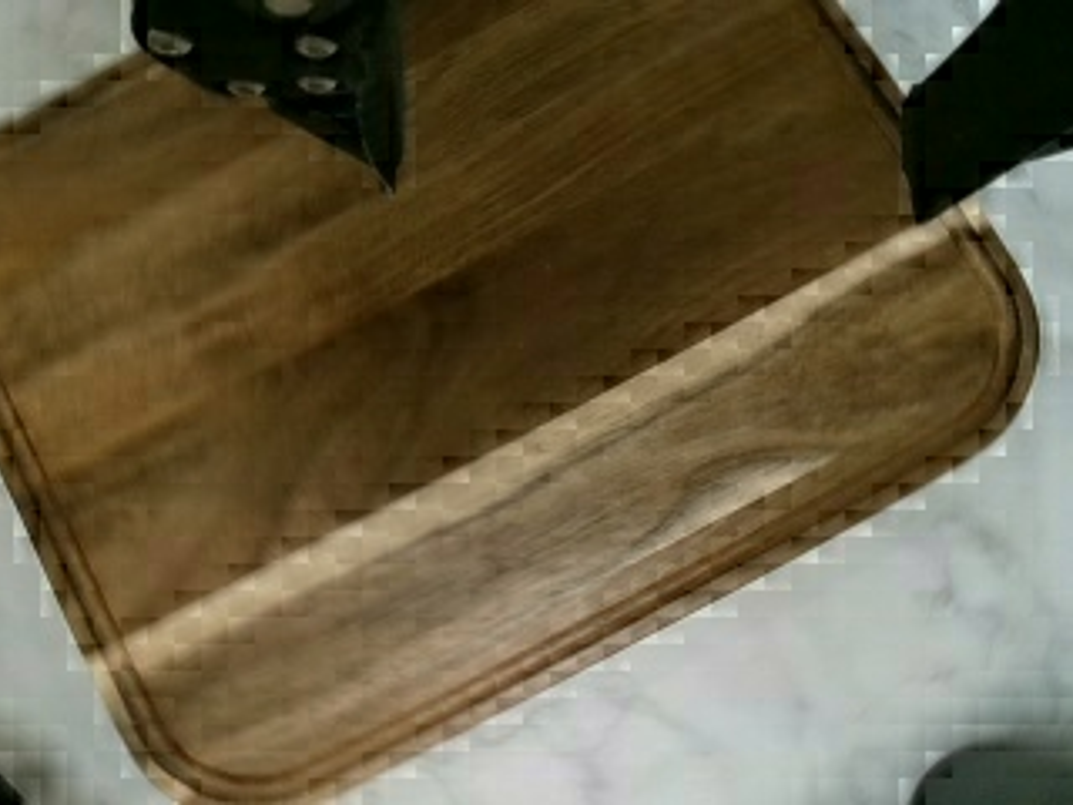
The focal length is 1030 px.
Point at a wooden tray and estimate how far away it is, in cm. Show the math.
Pixel: (410, 434)
Edge pixels: (33, 525), (893, 94)
Size in pixels = √((893 − 33)² + (525 − 94)²) = 962 px
Actual size ≈ 38.9 cm
Distance = focal length × actual size / size in pixels = 1030 × 38.9 / 962 = 41.6 cm
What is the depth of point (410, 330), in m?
0.419
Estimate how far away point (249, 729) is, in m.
0.394
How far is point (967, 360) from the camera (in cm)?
41.2
